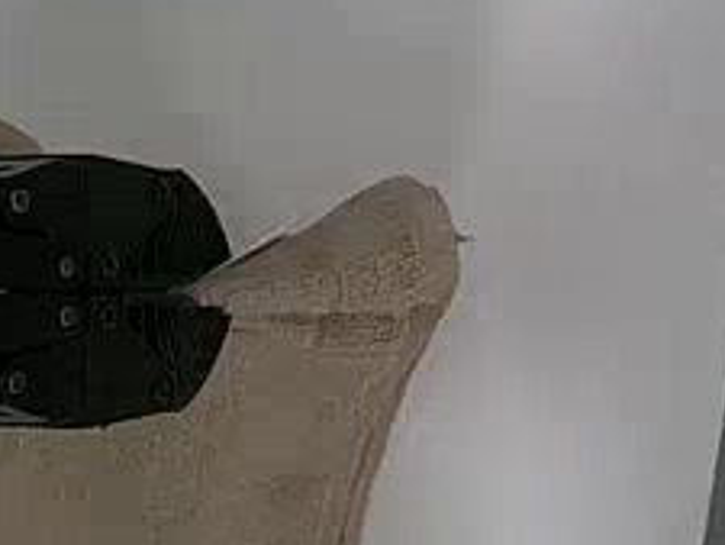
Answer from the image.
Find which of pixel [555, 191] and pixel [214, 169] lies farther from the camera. Pixel [555, 191]
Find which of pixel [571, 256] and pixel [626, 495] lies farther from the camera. Pixel [626, 495]
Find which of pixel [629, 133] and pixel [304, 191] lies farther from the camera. Pixel [629, 133]
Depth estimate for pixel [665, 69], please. 34.9cm
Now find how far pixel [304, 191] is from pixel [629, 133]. 17.4cm
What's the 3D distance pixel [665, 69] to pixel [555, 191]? 9.0cm
